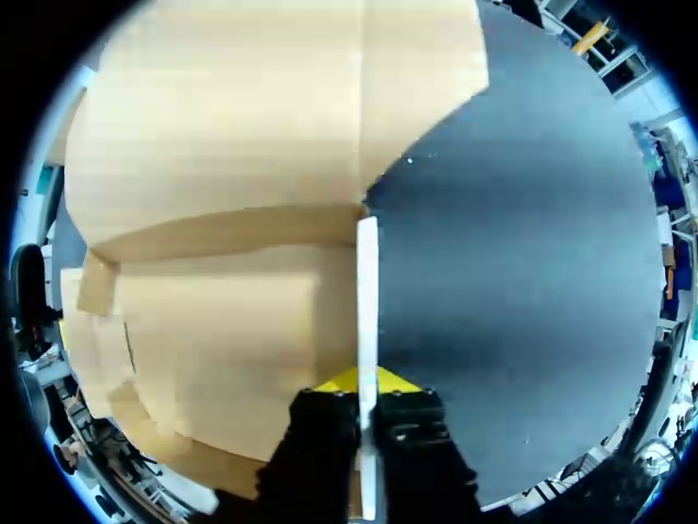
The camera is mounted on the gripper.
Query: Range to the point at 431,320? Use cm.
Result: 10.9 centimetres, roughly.
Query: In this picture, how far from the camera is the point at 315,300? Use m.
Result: It's about 0.106 metres away.
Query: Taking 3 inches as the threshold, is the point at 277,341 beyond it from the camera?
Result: Yes.
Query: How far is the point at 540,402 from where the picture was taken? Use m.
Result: About 0.111 metres from the camera.
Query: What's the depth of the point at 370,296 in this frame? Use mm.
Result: That's 87 millimetres.
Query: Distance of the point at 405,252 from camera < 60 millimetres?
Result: No.
